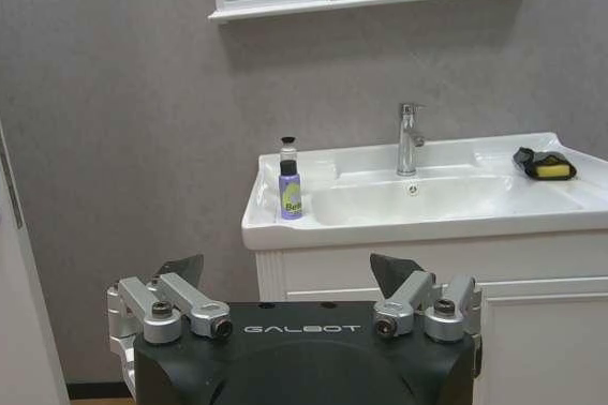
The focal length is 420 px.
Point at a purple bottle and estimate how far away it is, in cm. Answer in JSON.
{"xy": [290, 179], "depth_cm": 84.5}
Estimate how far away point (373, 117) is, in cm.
114.4
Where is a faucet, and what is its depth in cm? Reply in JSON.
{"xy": [411, 138], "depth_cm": 106.0}
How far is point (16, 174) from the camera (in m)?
1.232
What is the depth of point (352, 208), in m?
1.067
